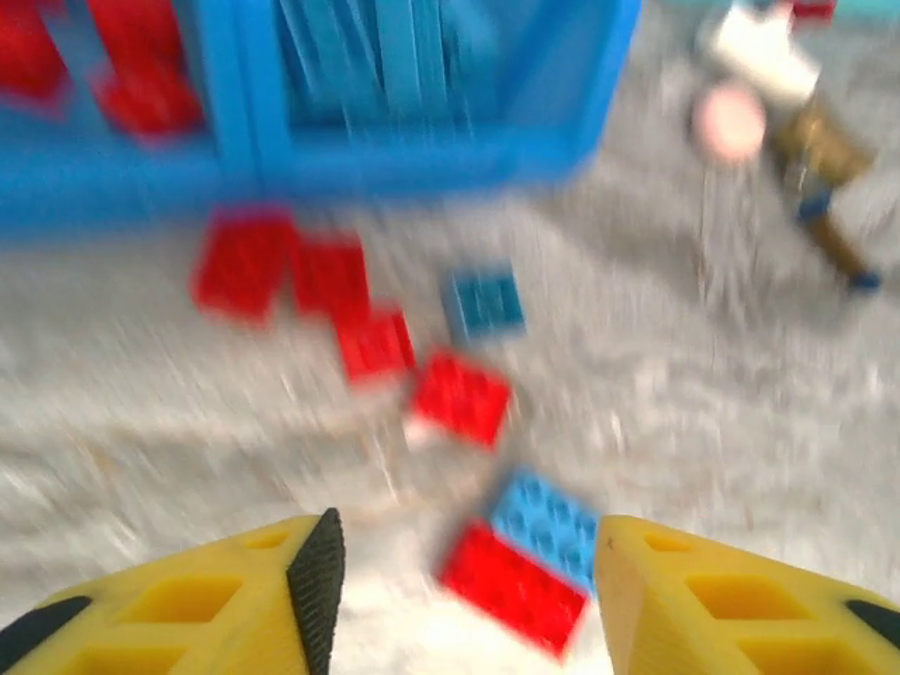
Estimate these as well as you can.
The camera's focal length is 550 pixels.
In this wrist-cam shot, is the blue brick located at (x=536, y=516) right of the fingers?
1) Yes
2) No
1)
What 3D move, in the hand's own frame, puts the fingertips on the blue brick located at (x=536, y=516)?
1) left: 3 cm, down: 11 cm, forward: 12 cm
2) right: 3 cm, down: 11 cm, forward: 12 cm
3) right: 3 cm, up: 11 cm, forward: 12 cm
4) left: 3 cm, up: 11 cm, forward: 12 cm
2)
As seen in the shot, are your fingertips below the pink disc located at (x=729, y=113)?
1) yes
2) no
1)
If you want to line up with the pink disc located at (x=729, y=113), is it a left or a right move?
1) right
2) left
1)
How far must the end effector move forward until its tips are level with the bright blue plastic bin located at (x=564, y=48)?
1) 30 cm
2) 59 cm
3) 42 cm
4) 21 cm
4)
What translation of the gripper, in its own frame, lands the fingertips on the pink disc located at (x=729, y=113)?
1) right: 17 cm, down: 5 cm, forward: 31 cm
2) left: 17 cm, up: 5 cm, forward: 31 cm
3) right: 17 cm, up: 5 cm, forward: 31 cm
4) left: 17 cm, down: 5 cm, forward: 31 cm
3)
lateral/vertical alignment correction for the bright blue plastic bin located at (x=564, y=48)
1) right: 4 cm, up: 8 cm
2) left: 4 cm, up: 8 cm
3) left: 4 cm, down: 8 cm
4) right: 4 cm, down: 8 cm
1)
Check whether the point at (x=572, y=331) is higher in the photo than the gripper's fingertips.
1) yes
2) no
1)
